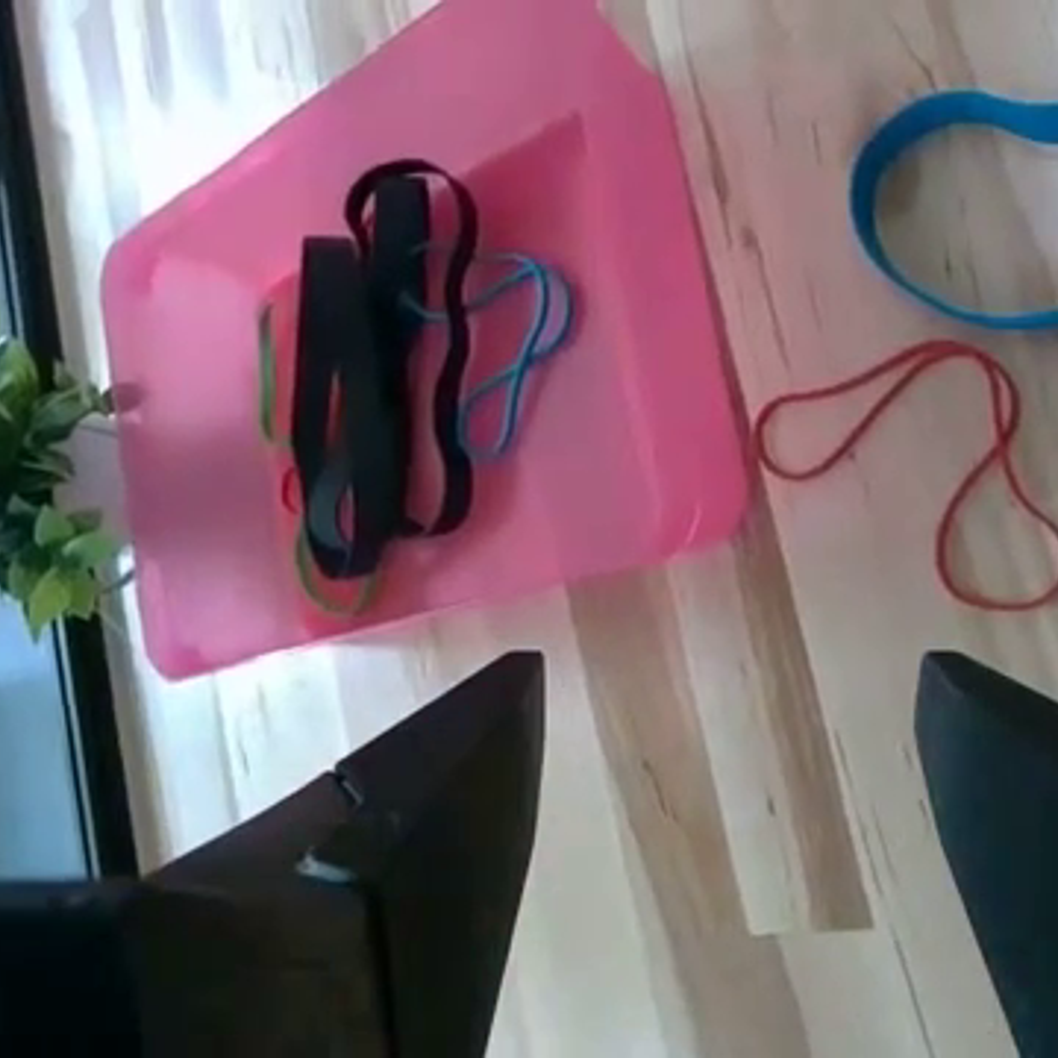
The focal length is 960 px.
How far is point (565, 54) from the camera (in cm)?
31.4
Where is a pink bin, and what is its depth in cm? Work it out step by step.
Location: (504, 92)
Edges: (336, 79), (464, 604)
Size in pixels = sqrt((464 - 336)**2 + (604 - 79)**2) = 540 px
Physical size ~ 19.3 cm
Depth = focal length * physical size / size in pixels = 960 * 19.3 / 540 = 34.3 cm
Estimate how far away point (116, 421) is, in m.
0.402
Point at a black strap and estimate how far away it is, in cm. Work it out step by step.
Location: (368, 268)
Edges: (379, 561), (388, 167)
Size in pixels = sqrt((388 - 379)**2 + (561 - 167)**2) = 394 px
Physical size ~ 15.1 cm
Depth = focal length * physical size / size in pixels = 960 * 15.1 / 394 = 36.8 cm
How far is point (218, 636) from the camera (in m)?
0.397
